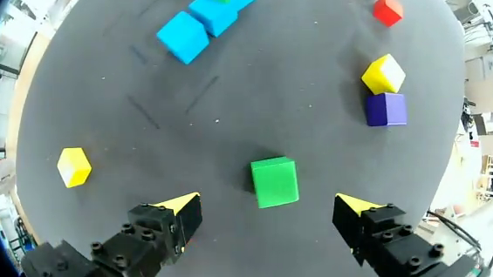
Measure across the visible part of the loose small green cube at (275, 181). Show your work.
Real span: about 3.0 cm
Opposite edges: (253, 186), (297, 178)
Span in pixels = sqrt((297 - 253)^2 + (186 - 178)^2) = 45 px
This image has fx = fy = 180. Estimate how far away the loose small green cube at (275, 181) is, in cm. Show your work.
Distance = focal length * real span / span in pixels = 180 * 3.0 / 45 = 12.0 cm
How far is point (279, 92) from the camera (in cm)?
15.6
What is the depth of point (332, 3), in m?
0.169
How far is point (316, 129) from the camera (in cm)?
15.8
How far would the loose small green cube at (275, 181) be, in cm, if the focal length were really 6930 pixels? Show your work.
Distance = focal length * real span / span in pixels = 6930 * 3.0 / 45 = 462.0 cm
